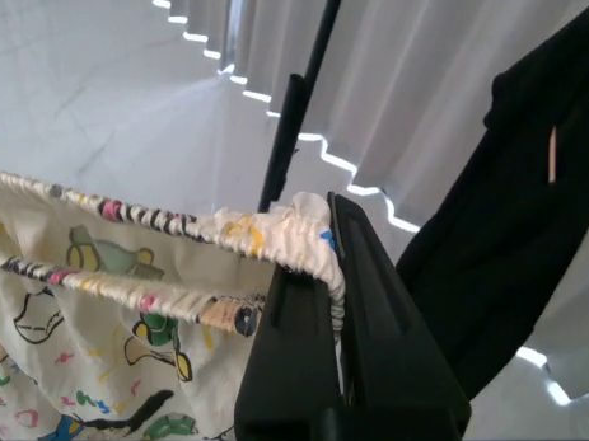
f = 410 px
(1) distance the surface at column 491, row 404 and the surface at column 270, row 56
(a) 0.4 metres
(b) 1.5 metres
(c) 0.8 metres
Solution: b
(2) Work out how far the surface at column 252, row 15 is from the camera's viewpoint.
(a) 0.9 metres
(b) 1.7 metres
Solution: b
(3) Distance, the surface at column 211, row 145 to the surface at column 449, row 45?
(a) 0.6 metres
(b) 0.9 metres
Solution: b
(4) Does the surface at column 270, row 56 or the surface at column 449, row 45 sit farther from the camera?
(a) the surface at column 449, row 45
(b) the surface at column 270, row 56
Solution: b
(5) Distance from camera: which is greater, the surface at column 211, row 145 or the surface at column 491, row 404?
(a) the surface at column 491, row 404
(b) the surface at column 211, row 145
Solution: b
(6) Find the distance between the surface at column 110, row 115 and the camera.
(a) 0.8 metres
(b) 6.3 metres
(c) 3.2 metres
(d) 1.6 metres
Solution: d
